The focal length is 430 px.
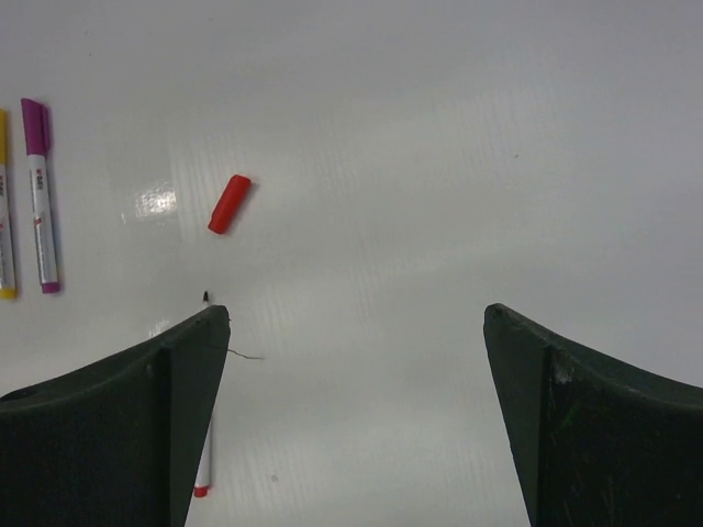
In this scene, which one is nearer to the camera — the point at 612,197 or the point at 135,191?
the point at 612,197

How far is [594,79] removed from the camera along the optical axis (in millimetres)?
255

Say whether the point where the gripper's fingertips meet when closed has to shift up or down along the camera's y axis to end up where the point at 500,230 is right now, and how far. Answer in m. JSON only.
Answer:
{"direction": "up", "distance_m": 0.040}

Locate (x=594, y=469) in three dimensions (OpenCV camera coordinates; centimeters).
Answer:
(4.4, 3.8, 8.0)

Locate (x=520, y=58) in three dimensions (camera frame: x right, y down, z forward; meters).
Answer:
(0.099, -0.129, 0.262)

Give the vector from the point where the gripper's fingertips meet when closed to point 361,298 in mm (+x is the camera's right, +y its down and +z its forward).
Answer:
(3, 2, 124)

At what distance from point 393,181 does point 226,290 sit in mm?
131

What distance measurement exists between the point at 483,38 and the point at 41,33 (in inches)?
12.54

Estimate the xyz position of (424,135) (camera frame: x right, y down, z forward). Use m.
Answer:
(0.041, -0.084, 0.270)

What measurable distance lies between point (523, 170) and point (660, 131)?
0.080 m

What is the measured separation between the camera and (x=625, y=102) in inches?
9.92

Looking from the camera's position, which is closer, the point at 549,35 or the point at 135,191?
the point at 549,35

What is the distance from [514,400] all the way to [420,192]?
17.1 centimetres

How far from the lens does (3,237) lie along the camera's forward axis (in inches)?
12.17

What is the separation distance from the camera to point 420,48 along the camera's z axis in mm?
272

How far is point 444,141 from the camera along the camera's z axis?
26.8 centimetres

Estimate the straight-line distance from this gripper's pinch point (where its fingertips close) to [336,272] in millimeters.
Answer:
129

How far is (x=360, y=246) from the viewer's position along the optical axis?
0.275 meters

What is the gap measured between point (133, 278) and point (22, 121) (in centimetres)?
14.9

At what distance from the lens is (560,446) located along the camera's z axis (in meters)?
0.094

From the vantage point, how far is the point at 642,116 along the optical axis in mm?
250

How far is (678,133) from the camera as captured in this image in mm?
247

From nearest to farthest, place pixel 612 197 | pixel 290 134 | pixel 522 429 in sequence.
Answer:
pixel 522 429
pixel 612 197
pixel 290 134

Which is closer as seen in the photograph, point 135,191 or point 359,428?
point 359,428

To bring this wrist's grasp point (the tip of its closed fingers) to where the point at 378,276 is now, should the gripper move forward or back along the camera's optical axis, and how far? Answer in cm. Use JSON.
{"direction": "forward", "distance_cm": 12.3}

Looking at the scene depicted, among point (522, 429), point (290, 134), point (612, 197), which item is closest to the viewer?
point (522, 429)

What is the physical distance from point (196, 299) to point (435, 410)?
17.3 cm
